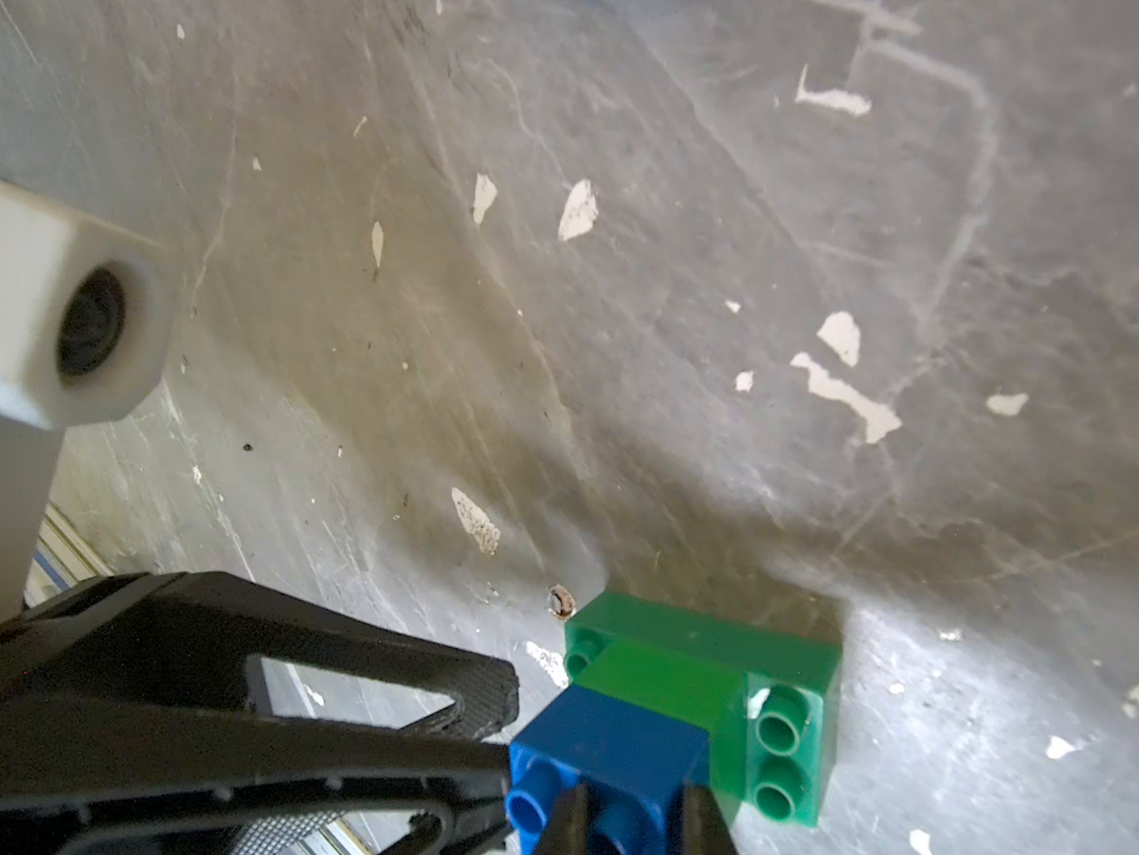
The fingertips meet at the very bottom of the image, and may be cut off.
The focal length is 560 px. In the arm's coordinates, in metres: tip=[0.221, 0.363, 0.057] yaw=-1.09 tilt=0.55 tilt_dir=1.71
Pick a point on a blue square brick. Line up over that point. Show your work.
Blue square brick: at (613, 746)
Where the gripper would land: (628, 818)
Error right in the image: about -0.006 m
Error up in the image: about 0.009 m
Image right, in the arm's axes = (cos(yaw), sin(yaw)) = (cos(-1.09), sin(-1.09)) = (0.462, -0.887)
Image up, in the arm's axes = (-sin(yaw), cos(yaw)) = (0.887, 0.462)
Move = error right * image right + error up * image up = -0.006 * (0.462, -0.887) + 0.009 * (0.887, 0.462) = (0.005, 0.009) m
Target = tip + move = (0.221, 0.363) + (0.005, 0.009) = (0.226, 0.372) m
Length of the move = sqrt(0.005^2 + 0.009^2) = 0.010 m
Lined up already (within 0.02 m)? 0.010 < 0.02, so yes
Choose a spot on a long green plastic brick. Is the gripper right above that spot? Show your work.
Long green plastic brick: at (783, 679)
Where the gripper would land: (628, 818)
Error right in the image: about 0.015 m
Error up in the image: about 0.010 m
Image right, in the arm's axes = (cos(yaw), sin(yaw)) = (cos(-1.09), sin(-1.09)) = (0.462, -0.887)
Image up, in the arm's axes = (-sin(yaw), cos(yaw)) = (0.887, 0.462)
Move = error right * image right + error up * image up = 0.015 * (0.462, -0.887) + 0.010 * (0.887, 0.462) = (0.016, -0.009) m
Target = tip + move = (0.221, 0.363) + (0.016, -0.009) = (0.237, 0.354) m
Length of the move = sqrt(0.016^2 + (-0.009)^2) = 0.018 m
Lined up (within 0.02 m)? 0.018 < 0.02, so yes
